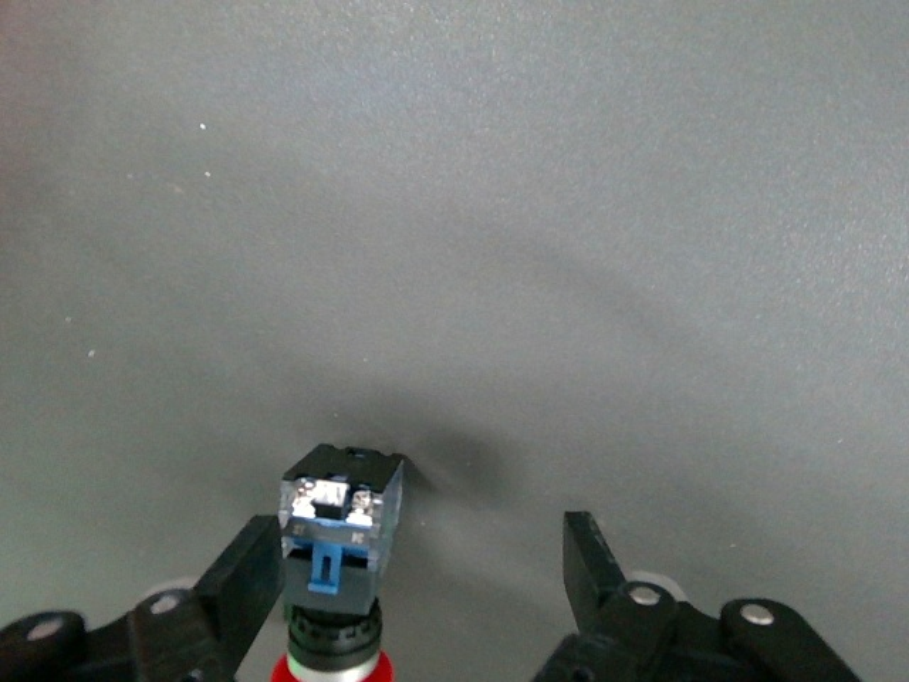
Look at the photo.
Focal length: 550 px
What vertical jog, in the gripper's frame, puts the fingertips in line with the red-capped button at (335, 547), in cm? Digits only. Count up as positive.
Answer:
+0.7
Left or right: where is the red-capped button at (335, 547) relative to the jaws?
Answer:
left
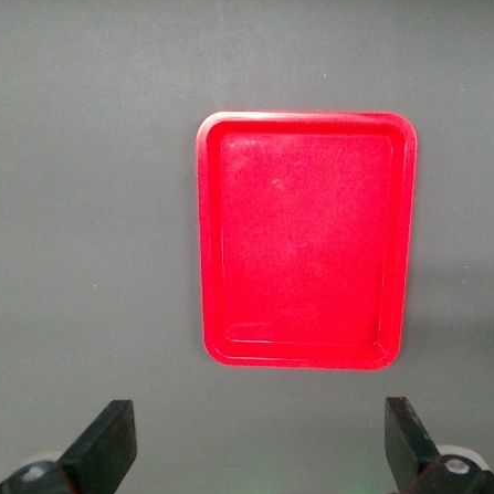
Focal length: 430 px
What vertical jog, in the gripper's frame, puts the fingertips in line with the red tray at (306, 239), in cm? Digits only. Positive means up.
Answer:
+6.0
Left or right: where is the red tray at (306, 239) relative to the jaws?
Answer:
right
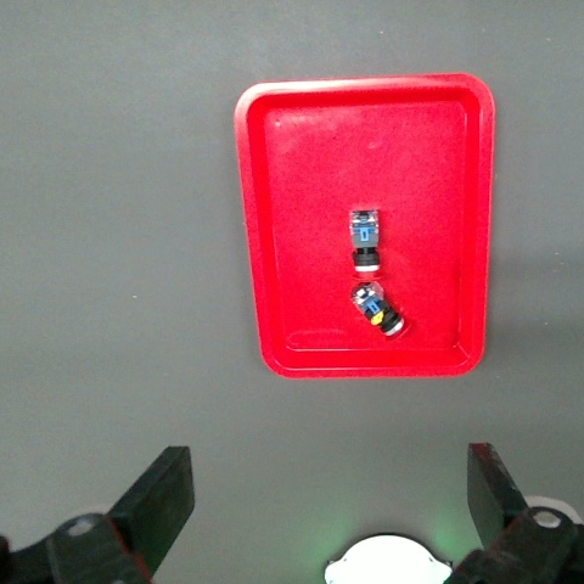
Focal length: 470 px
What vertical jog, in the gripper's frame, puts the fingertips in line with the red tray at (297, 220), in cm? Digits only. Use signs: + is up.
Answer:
+11.6
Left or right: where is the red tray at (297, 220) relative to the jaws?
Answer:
left
